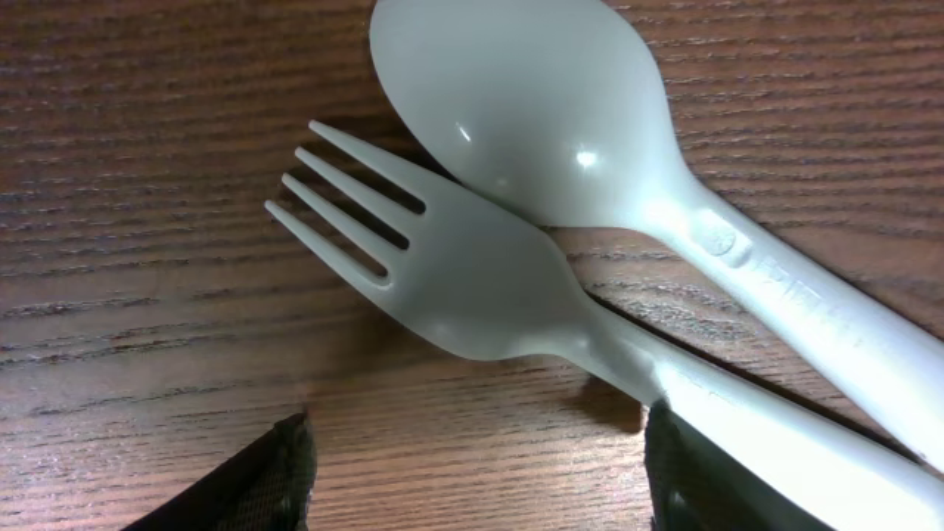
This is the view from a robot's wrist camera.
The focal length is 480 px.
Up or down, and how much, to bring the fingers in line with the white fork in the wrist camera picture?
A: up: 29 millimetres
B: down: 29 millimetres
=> A
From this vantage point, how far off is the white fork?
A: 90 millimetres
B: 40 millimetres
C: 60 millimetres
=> A
